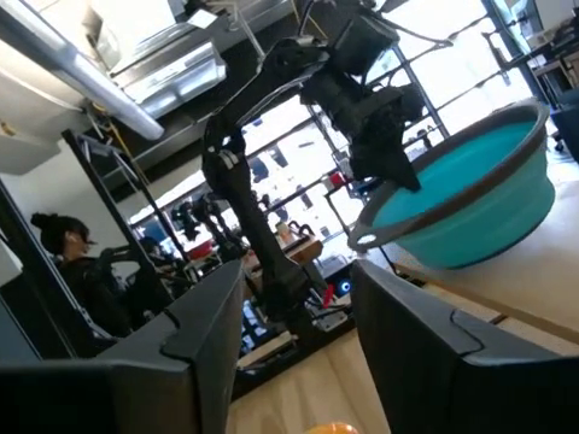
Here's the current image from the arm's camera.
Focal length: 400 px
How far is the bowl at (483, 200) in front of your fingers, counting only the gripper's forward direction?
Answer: 20.3 cm
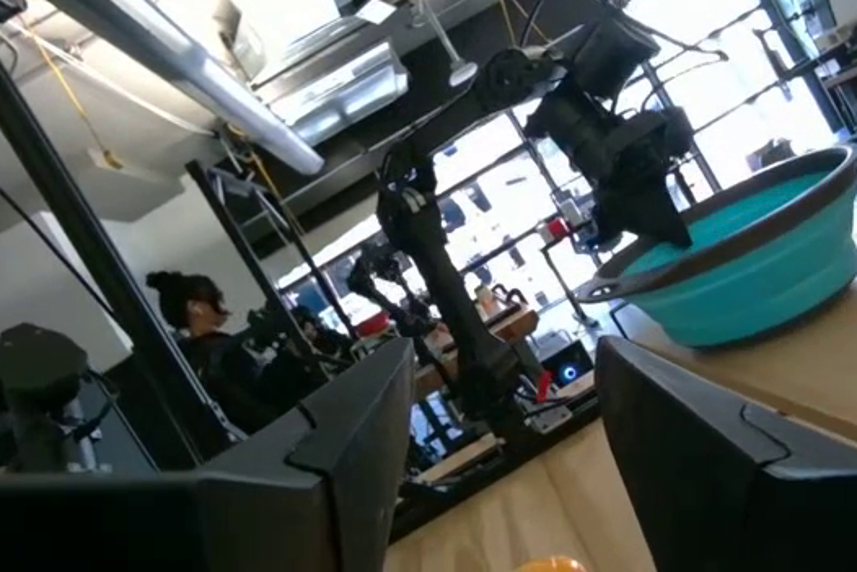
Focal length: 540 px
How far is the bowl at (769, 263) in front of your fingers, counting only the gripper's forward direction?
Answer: 20.4 cm
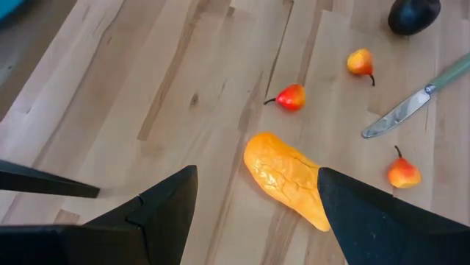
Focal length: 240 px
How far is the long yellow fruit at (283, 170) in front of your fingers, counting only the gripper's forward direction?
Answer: 10.4 cm
